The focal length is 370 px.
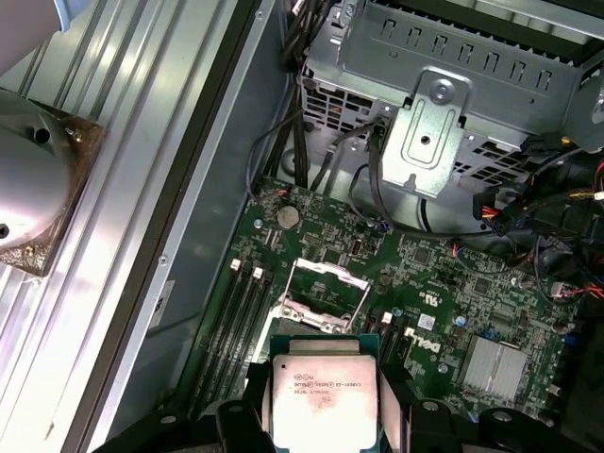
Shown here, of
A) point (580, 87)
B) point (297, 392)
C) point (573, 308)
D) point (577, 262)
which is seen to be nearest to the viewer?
point (297, 392)

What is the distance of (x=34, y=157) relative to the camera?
0.318 metres

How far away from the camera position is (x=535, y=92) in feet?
0.839

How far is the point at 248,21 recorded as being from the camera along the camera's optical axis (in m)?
0.196

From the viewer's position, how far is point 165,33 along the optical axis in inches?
14.96

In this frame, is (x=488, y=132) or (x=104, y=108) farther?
(x=104, y=108)

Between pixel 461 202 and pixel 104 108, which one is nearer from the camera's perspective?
pixel 461 202

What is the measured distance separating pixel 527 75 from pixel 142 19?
36.3 cm

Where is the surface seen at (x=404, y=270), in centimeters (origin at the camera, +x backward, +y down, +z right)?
(-33.0, 3.4, 9.0)

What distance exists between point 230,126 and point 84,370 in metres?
0.294

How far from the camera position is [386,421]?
134 mm

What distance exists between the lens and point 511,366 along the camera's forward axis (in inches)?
12.29

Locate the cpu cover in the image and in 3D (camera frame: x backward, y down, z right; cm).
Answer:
(333, 270), at (-28.3, 2.9, 2.4)

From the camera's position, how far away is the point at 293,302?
1.043 feet

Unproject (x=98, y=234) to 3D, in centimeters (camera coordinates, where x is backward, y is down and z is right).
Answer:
(-36.4, 0.3, -20.0)

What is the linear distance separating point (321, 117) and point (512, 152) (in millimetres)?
156

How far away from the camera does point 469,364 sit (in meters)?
0.314
